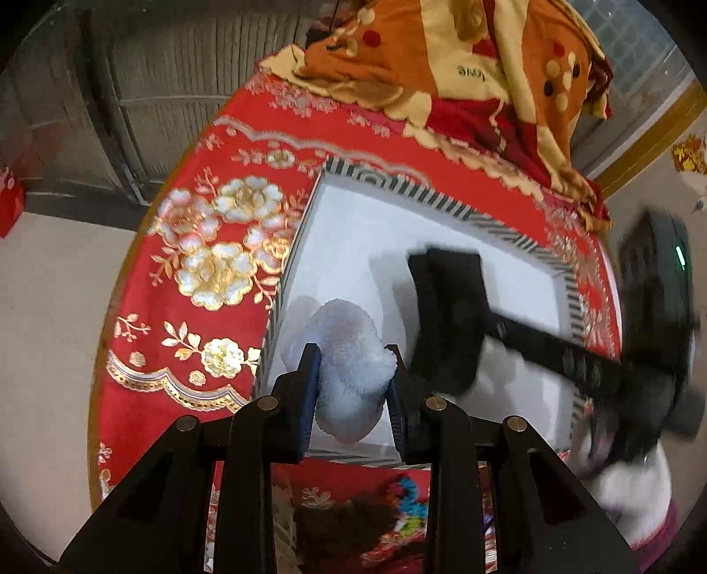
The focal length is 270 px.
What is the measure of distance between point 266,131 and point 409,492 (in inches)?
14.75

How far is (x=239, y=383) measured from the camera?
0.173 m

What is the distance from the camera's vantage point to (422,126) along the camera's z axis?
327mm

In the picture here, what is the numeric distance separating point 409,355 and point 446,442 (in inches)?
5.94

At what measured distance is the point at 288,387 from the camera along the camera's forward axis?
88mm

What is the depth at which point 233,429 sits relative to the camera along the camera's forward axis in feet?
0.213

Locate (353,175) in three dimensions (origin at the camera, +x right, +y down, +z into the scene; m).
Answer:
(0.003, -0.103, 0.234)

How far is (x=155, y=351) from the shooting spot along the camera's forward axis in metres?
0.159

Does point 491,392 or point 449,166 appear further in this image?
point 449,166

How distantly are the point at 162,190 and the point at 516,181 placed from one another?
0.481 m

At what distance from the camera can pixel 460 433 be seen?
2.53 inches

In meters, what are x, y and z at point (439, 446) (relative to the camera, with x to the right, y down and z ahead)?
(0.024, 0.043, 0.062)

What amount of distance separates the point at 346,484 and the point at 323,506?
1.00 inches

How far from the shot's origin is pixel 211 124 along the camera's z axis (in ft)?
0.755

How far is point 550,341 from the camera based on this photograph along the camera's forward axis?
0.095 metres

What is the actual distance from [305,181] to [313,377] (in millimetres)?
206

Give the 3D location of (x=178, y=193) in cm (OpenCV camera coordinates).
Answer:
(-15.1, -8.4, 19.5)

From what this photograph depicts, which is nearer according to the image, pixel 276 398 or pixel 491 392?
pixel 276 398

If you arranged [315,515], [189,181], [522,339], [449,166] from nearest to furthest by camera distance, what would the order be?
[522,339], [315,515], [189,181], [449,166]

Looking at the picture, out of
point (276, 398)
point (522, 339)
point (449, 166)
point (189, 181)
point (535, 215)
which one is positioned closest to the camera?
point (276, 398)

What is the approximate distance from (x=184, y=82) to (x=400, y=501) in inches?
37.89

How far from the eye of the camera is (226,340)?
0.595 ft

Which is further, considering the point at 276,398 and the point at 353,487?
the point at 353,487
